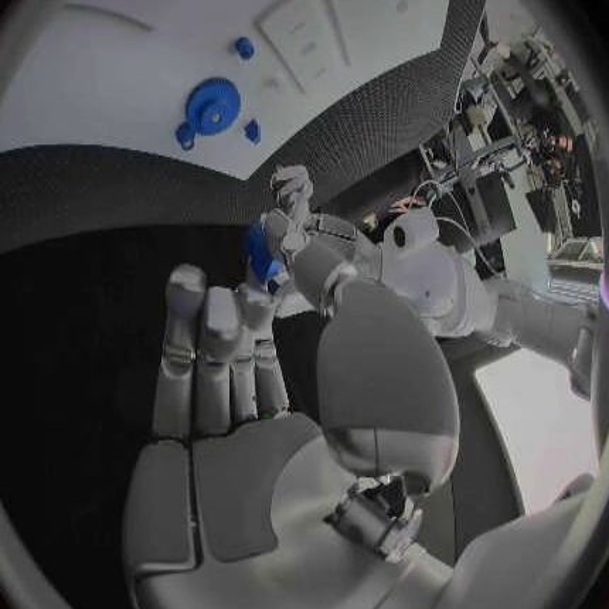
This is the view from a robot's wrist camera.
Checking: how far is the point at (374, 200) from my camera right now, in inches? The depth of the point at (374, 200) is 46.8 inches.
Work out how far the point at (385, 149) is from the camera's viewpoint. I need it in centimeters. The point at (385, 149) sits 44.0 centimeters from the camera.
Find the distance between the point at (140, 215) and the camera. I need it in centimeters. The distance from the camera to the point at (140, 215) is 22.8 centimeters.
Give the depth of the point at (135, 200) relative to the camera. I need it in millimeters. The estimated depth of the point at (135, 200) from the camera is 193 millimeters.
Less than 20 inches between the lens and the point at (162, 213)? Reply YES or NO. YES
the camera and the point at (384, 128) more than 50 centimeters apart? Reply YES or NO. NO
